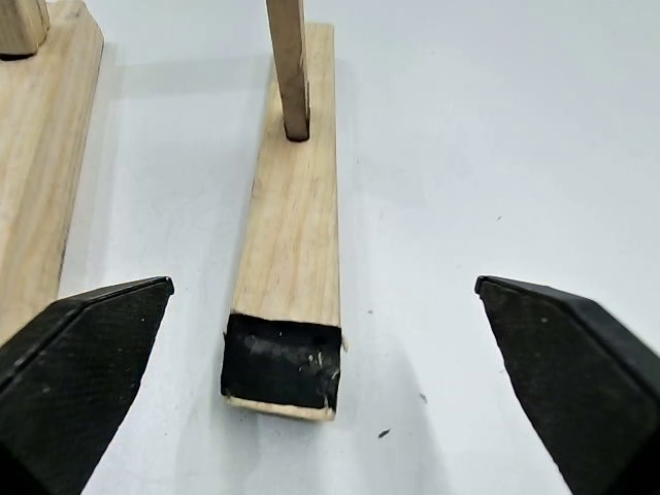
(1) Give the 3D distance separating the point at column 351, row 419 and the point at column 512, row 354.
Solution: About 6cm
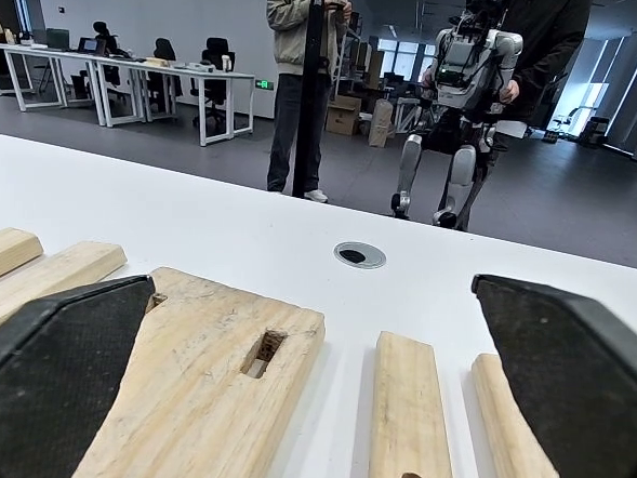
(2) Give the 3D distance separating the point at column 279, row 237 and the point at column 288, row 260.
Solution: About 5cm
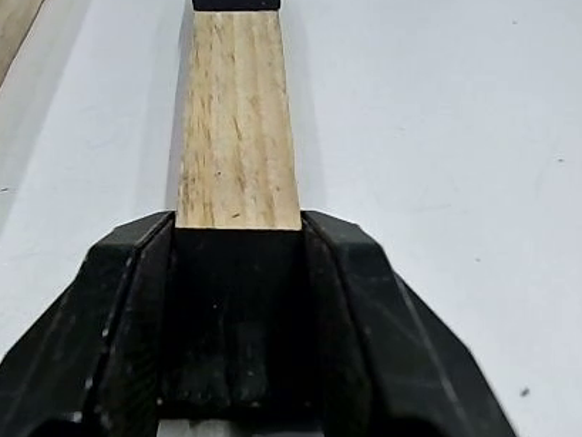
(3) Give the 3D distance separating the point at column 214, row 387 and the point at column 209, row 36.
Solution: About 10cm
